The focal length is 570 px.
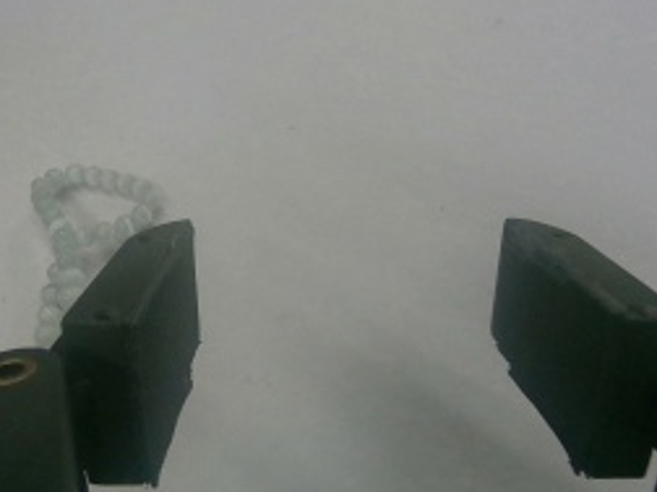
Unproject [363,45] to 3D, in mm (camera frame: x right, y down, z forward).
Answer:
(12, -70, 200)

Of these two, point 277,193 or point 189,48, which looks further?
point 189,48

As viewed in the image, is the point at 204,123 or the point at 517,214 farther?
the point at 204,123

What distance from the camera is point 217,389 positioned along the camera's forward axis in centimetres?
13.4

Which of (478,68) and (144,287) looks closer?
(144,287)

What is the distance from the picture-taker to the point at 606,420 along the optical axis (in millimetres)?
77

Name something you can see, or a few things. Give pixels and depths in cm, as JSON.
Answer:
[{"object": "beads", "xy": [74, 232], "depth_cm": 14.8}]

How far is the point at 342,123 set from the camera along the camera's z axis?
180 millimetres

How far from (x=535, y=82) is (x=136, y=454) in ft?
0.543

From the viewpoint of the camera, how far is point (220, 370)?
0.136m

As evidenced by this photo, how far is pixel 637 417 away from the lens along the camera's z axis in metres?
0.076

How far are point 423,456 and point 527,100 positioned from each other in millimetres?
116

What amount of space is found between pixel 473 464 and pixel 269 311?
0.060m

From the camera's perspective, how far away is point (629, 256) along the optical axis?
0.149 metres

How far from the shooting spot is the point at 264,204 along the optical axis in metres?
0.164

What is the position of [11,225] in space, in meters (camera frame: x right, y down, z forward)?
(-0.095, -0.006, 0.165)

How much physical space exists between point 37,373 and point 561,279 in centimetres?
7.3

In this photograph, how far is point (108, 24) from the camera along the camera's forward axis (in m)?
0.216
